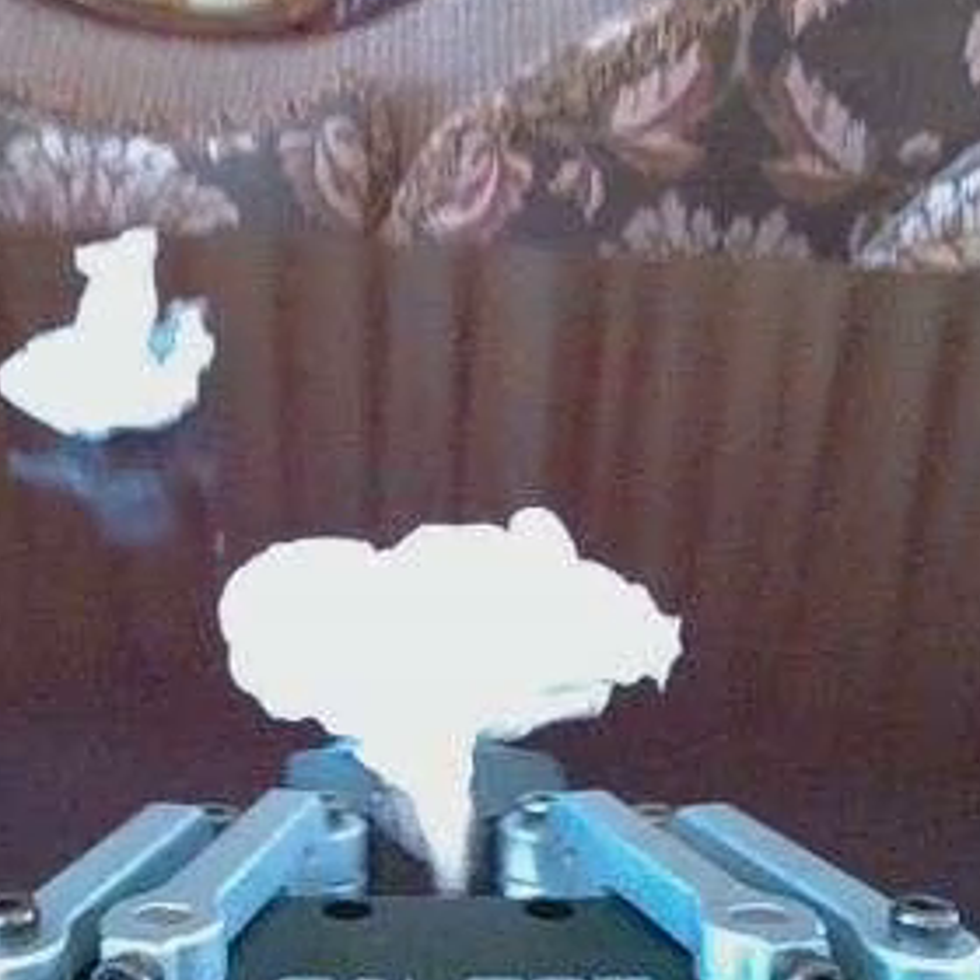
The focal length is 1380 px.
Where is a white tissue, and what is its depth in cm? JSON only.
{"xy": [120, 369], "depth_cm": 37.2}
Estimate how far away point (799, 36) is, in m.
1.30
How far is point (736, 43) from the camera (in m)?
1.31
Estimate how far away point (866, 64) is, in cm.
128.4
